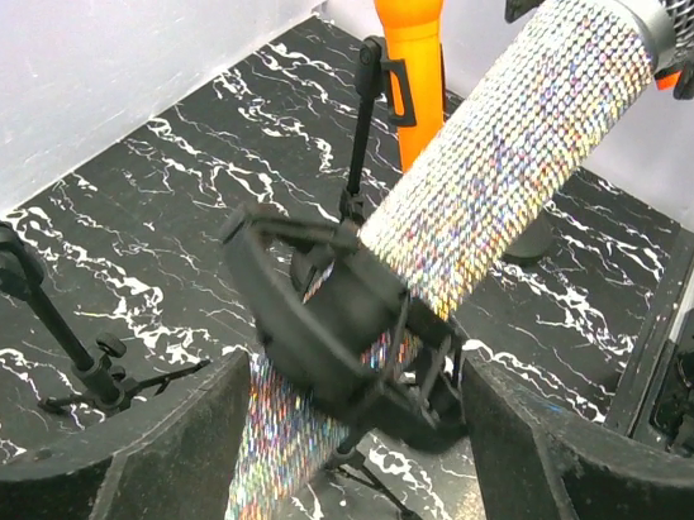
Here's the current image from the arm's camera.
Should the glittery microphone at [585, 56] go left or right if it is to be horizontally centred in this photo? left
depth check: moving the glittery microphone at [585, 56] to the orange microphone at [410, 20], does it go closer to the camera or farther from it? farther
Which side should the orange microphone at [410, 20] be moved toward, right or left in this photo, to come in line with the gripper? left
